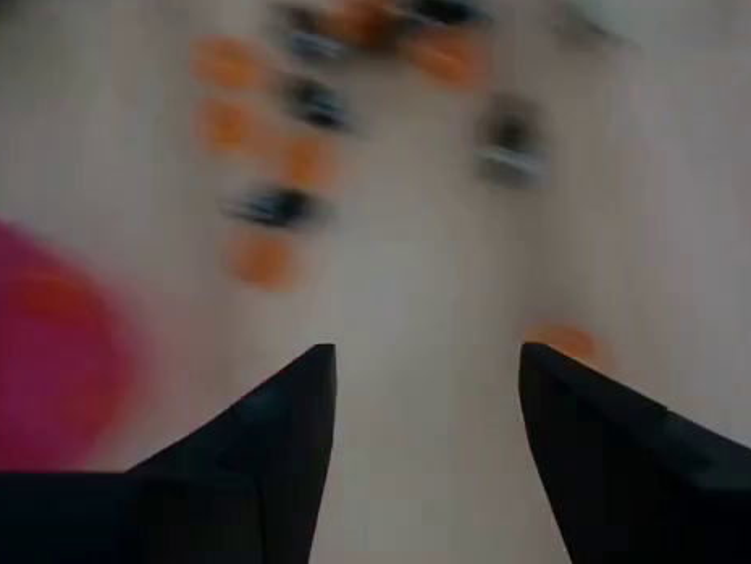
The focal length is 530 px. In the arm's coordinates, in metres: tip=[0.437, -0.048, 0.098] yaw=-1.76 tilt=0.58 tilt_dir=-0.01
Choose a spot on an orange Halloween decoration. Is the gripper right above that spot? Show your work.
Orange Halloween decoration: at (225, 55)
Spot straight below the gripper: (432, 378)
Error right in the picture ≈ -0.092 m
Error up in the picture ≈ 0.144 m
Picture right, in the arm's axes = (cos(yaw), sin(yaw)) = (cos(-1.76), sin(-1.76)) = (-0.188, -0.982)
Picture up, in the arm's axes = (-sin(yaw), cos(yaw)) = (0.982, -0.188)
Move = error right · picture right + error up · picture up = -0.092 · (-0.188, -0.982) + 0.144 · (0.982, -0.188) = (0.159, 0.063) m
Goal = tip + move = (0.437, -0.048) + (0.159, 0.063) = (0.596, 0.015) m
Distance to move = √(0.159² + 0.063²) = 0.171 m
Lined up (within 0.02 m)? 0.171 ≥ 0.02, so no
